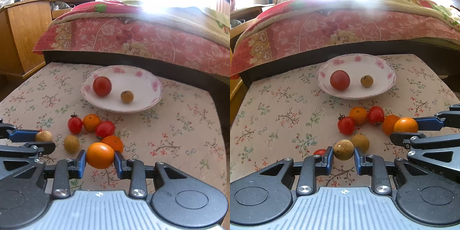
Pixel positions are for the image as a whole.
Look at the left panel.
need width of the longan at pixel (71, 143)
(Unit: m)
0.026 meters

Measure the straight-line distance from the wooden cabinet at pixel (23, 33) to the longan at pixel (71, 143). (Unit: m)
0.817 meters

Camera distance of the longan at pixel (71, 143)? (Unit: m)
0.197 meters

